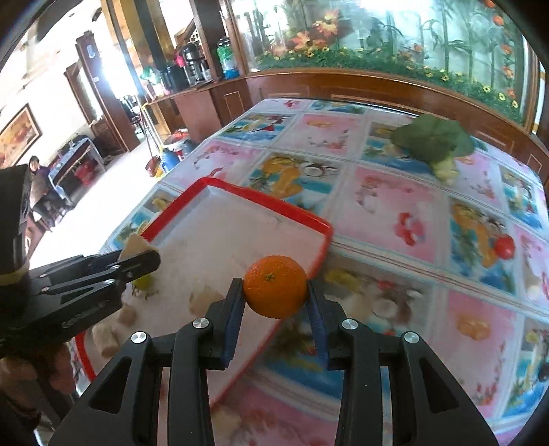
1. I'm trying to tell which is farther from the camera, the tray located at x=223, y=226 or the orange located at x=275, y=282.
tray
2. Tell me how wide the orange located at x=275, y=282 is. [m] Number only.
0.034
